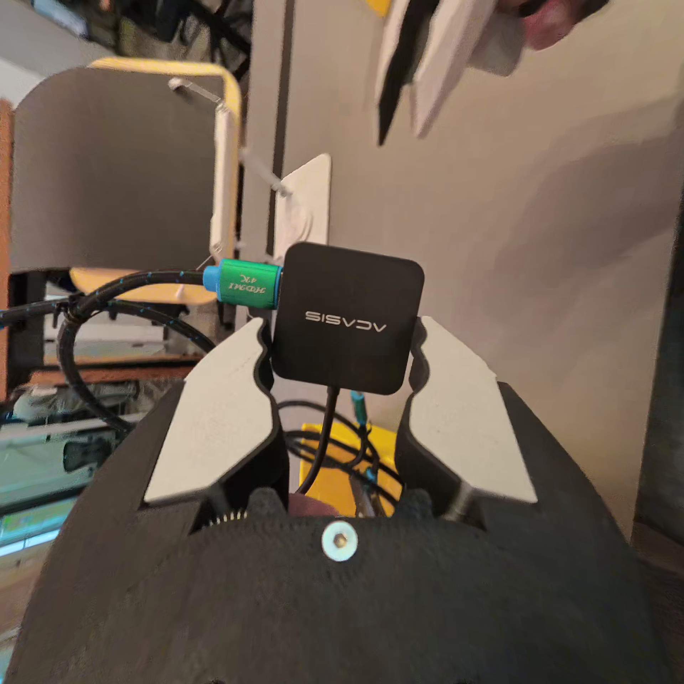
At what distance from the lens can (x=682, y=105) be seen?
21.7 centimetres

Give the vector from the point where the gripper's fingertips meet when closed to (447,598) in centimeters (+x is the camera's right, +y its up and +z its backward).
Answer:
(1.6, -4.9, 10.0)

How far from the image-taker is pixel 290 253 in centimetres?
12.0

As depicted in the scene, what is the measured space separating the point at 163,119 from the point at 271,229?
25.7 centimetres

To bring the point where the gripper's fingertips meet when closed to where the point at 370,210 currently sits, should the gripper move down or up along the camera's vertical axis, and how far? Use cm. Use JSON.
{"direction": "up", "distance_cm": 18.8}

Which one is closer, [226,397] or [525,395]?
[226,397]

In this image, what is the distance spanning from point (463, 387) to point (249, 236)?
2.405 feet

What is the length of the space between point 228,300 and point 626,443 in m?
0.32

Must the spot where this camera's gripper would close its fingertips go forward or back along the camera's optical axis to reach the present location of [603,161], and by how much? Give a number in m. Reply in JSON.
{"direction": "forward", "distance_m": 0.106}

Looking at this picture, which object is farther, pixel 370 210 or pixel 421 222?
pixel 370 210

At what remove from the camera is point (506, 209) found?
0.30 m

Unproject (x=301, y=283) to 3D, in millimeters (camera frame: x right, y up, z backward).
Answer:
(-17, 25, -122)

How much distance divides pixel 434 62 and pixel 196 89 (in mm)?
425

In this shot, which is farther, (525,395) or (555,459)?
(525,395)

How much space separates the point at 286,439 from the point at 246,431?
285mm

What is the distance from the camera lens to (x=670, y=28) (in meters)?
0.22

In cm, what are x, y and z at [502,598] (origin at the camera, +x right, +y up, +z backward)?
(2.4, -3.8, -4.3)

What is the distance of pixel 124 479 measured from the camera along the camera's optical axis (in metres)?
0.06

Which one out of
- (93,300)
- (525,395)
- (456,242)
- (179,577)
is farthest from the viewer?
(456,242)

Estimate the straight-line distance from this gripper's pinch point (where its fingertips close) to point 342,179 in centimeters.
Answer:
42.6

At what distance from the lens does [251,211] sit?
2.310 ft

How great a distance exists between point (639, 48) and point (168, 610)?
43.0 centimetres

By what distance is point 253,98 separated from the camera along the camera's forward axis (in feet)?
2.32

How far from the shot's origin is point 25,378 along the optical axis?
1365 mm

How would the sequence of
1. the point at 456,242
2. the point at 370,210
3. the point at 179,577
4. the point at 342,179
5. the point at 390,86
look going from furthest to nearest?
1. the point at 342,179
2. the point at 370,210
3. the point at 456,242
4. the point at 390,86
5. the point at 179,577

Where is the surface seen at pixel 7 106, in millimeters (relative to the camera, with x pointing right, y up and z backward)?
(-1321, 929, -1133)

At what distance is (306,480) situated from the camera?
0.615 ft
